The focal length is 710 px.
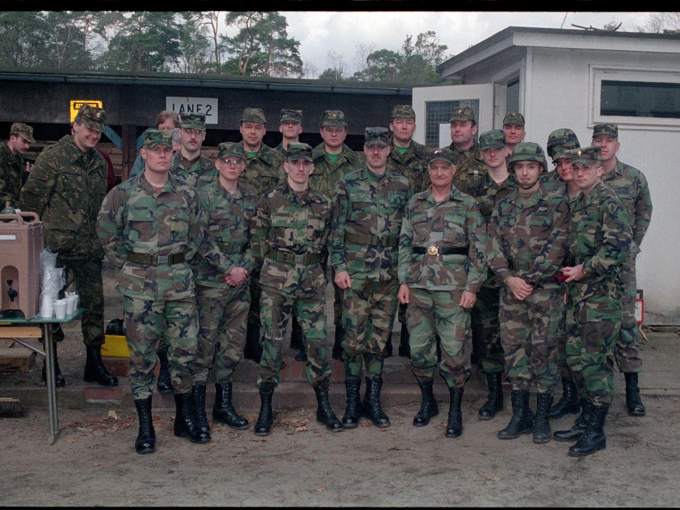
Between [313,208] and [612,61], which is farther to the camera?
[612,61]

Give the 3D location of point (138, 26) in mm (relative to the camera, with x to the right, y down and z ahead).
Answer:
(-7383, -8374, 26055)

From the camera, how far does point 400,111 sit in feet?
19.8

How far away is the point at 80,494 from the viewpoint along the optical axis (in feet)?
14.0

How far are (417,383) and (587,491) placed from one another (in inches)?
74.3

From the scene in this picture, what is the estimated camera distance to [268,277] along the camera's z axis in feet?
17.3

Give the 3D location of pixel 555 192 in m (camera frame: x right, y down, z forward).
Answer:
(1.60, -0.46, 5.22)

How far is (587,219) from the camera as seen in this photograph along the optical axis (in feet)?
16.2

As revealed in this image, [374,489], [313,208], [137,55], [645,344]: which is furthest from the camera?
[137,55]

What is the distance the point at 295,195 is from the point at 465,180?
1575 millimetres

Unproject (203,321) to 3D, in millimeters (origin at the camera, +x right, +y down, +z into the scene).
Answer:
(-1013, 496, 5276)

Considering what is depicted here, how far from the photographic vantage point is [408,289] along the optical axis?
534 cm

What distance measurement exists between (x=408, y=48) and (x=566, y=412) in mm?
24221

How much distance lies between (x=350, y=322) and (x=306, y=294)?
41 centimetres

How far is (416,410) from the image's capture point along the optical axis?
227 inches

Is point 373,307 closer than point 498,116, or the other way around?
point 373,307

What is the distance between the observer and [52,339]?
5.37 m

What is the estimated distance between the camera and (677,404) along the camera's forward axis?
5858 millimetres

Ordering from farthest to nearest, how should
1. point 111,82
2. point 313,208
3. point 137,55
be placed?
point 137,55
point 111,82
point 313,208

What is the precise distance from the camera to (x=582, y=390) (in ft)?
16.6

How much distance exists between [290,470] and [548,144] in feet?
10.5

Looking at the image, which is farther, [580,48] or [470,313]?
[580,48]

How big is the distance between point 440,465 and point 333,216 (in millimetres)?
2002
